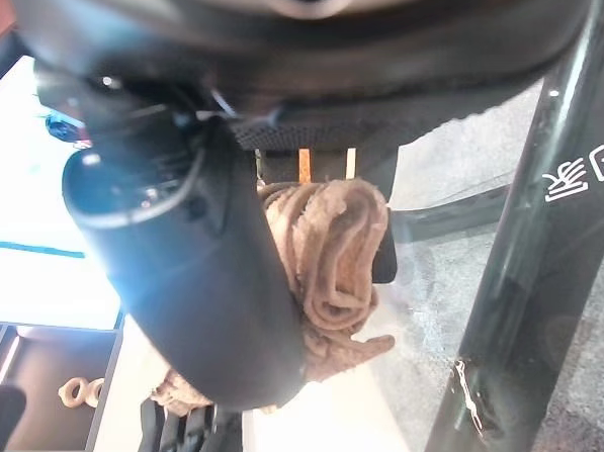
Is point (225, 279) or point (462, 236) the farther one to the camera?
point (462, 236)

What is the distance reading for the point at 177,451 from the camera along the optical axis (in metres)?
0.182

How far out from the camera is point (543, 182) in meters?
0.204

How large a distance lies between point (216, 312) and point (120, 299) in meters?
0.018

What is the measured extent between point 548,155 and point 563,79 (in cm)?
5.3

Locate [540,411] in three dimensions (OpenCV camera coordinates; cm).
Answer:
(15.6, 12.1, 19.6)

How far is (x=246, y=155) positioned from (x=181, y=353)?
0.048 metres

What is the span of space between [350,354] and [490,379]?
201 mm

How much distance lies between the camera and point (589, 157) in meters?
0.183

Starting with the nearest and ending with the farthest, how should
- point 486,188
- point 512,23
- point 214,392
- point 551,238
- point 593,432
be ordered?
point 512,23, point 214,392, point 593,432, point 551,238, point 486,188

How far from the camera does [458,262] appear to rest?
0.655 meters

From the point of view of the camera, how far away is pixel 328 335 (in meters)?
0.087

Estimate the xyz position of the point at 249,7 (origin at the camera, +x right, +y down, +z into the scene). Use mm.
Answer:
(-7, -29, 41)

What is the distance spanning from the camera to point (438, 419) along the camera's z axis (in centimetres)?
25.9

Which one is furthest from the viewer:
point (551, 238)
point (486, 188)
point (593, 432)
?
point (486, 188)

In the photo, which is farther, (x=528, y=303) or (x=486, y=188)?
(x=486, y=188)

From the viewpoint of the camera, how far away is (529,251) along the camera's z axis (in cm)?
21.2

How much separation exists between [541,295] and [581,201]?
0.065 metres

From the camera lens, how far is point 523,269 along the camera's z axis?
214 mm

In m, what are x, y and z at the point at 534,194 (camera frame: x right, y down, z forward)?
(0.158, -0.021, 0.209)

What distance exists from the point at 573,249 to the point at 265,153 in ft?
0.682

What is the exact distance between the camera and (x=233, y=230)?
0.058 meters

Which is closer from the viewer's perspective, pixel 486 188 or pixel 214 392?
pixel 214 392
